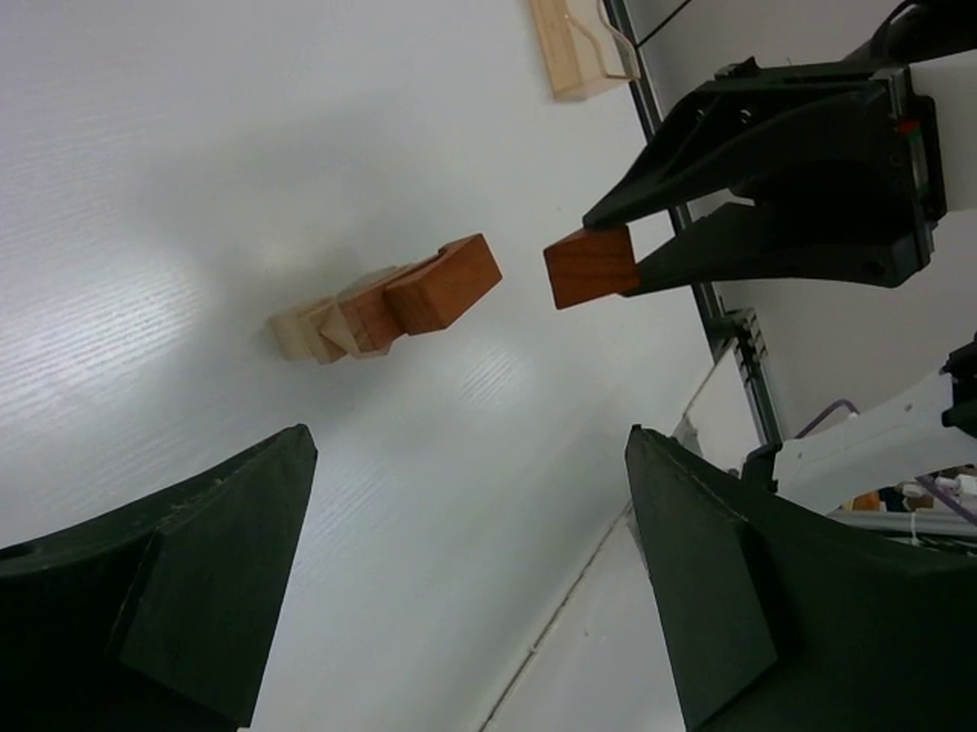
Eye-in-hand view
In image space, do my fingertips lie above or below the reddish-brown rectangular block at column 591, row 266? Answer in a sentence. The fingertips appear below the reddish-brown rectangular block at column 591, row 266 in the image.
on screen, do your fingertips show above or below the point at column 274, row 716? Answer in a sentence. The fingertips appear above the point at column 274, row 716 in the photo.
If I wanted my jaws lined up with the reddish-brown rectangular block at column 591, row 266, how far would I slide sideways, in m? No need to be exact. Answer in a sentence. I need to move sideways to line up with the reddish-brown rectangular block at column 591, row 266, and the move is 0.05 m right.
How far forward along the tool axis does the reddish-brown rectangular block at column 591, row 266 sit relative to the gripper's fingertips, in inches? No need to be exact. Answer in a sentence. The forward offset of the reddish-brown rectangular block at column 591, row 266 from the gripper's fingertips along the tool axis is 5 in.
